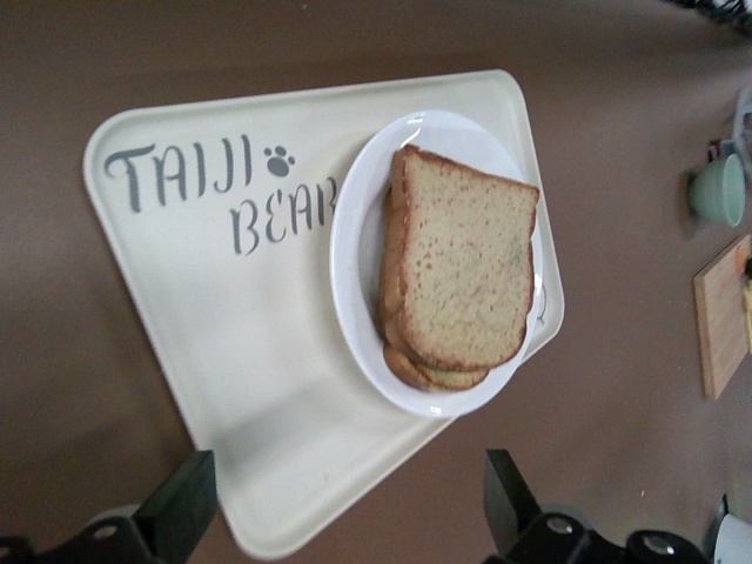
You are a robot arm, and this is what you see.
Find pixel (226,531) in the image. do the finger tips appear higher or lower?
Higher.
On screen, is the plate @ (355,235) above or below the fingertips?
Above.
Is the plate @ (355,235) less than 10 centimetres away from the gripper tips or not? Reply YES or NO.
NO.
